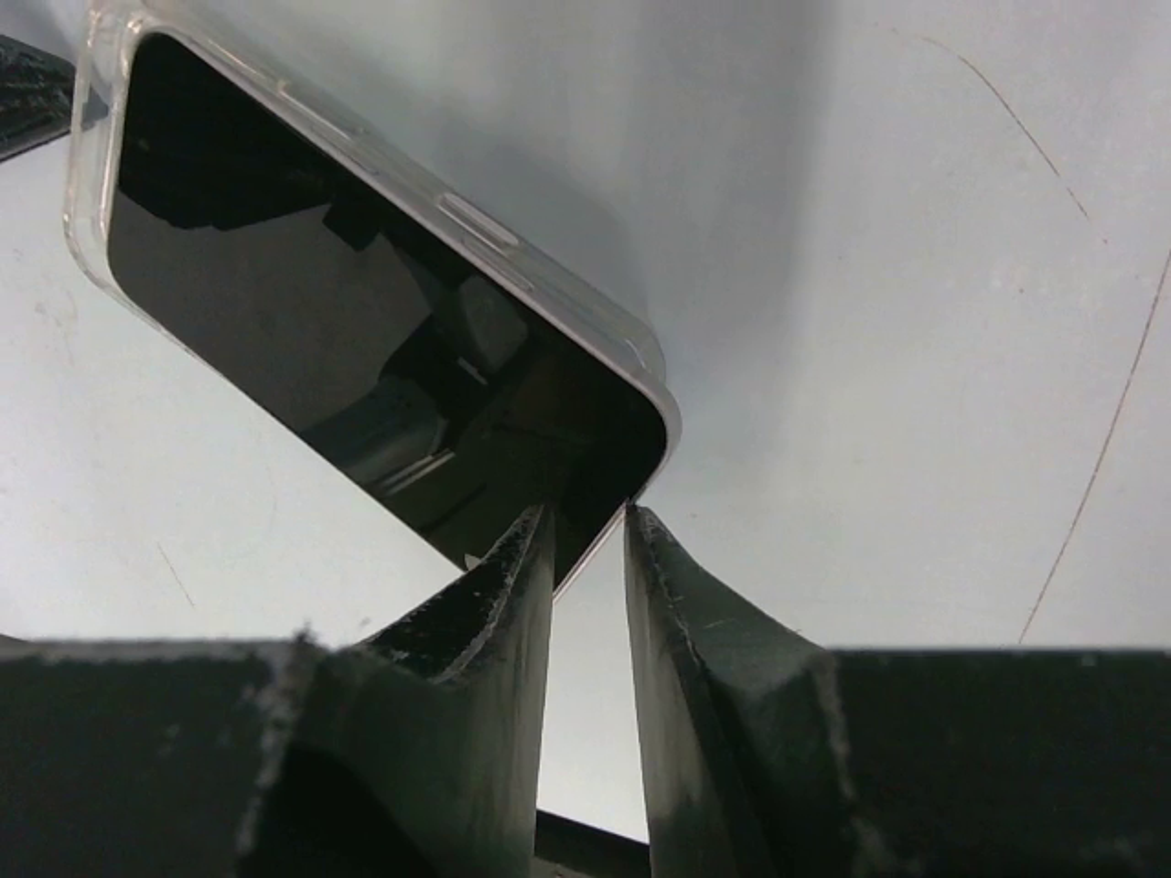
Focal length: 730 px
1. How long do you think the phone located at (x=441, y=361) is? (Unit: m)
0.151
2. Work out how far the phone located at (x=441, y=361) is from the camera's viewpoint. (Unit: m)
0.163
